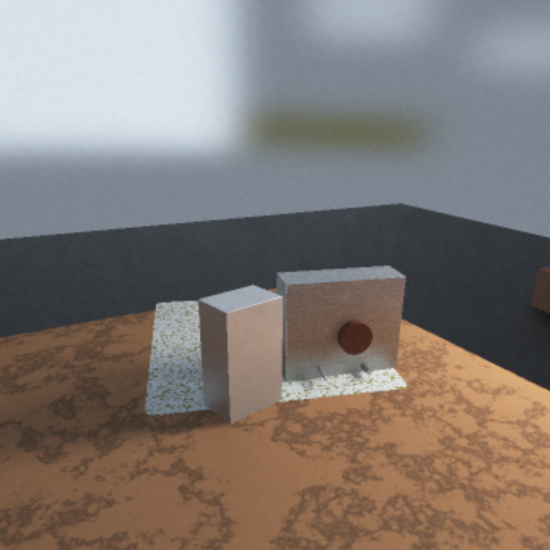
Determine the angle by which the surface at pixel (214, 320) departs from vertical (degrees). 0
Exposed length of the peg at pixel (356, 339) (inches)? 0.5
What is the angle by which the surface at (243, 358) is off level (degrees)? 90
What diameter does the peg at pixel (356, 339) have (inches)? 2.1
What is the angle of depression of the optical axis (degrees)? 18
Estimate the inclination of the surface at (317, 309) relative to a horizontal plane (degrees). 90
